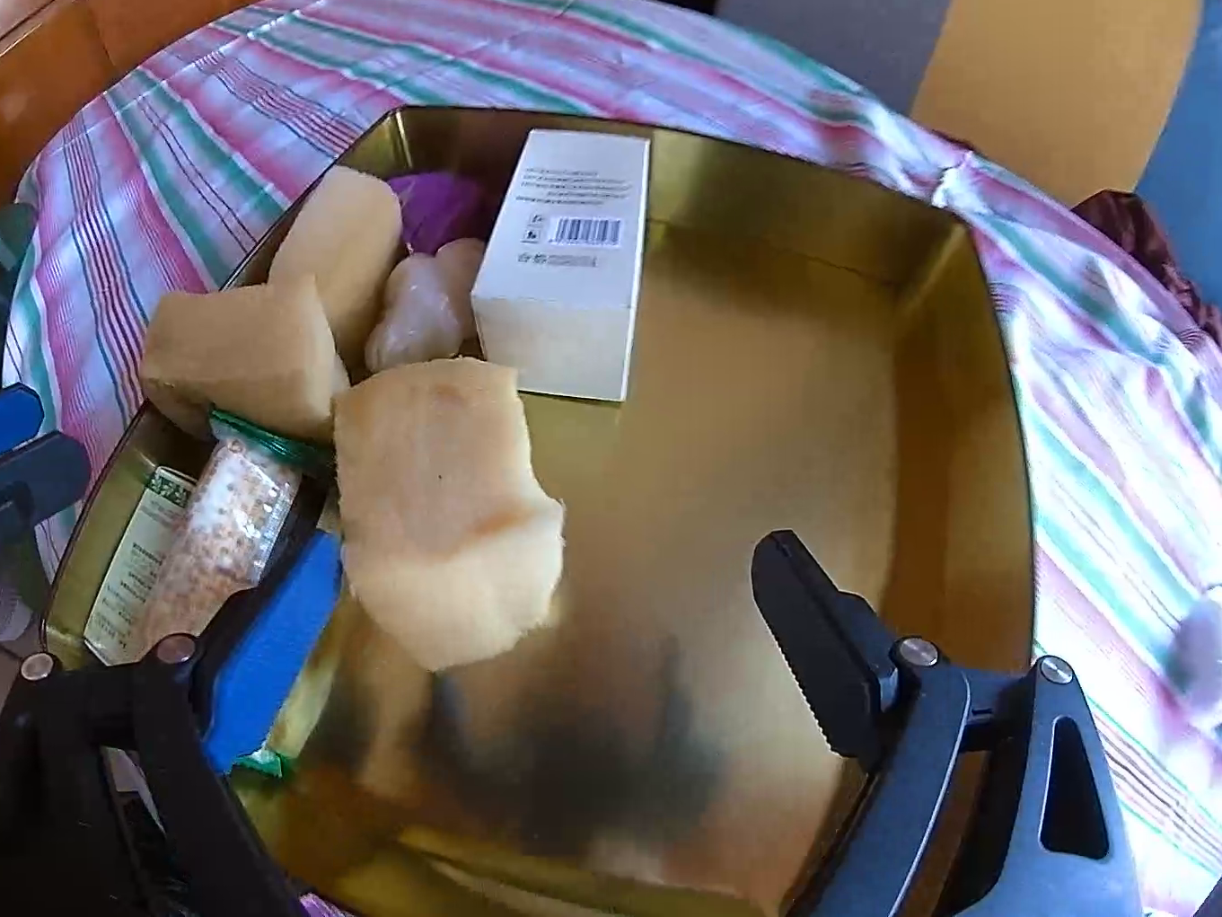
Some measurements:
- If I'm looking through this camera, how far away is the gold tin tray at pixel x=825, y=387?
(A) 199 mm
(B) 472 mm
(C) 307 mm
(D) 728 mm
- (A) 199 mm
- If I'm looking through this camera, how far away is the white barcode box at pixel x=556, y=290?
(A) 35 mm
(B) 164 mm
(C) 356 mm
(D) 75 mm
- (B) 164 mm
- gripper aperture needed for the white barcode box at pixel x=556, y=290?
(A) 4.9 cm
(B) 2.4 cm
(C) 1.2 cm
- (A) 4.9 cm
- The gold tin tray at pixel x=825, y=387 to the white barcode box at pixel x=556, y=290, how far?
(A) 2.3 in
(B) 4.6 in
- (B) 4.6 in
